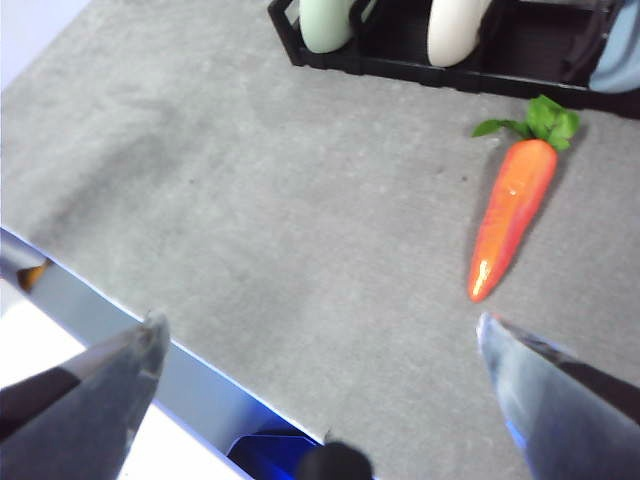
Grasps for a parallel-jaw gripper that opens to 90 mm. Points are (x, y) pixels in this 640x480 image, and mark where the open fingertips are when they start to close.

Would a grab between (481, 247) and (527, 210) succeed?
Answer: No

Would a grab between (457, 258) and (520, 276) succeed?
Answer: No

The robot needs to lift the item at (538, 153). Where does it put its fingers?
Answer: [[472, 217], [540, 235]]

